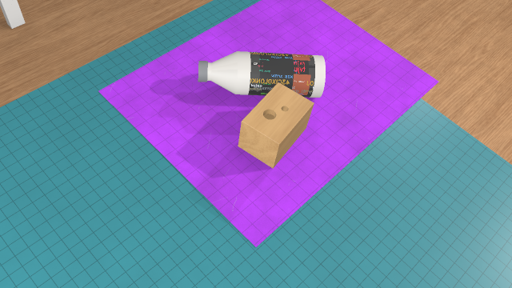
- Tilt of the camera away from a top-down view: 36 degrees
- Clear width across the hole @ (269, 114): 1.7cm
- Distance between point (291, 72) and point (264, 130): 11.3cm
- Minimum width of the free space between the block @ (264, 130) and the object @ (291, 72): 0.7cm
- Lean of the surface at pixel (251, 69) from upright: 58 degrees
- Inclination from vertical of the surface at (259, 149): 0 degrees
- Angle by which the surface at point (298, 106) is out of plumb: 90 degrees
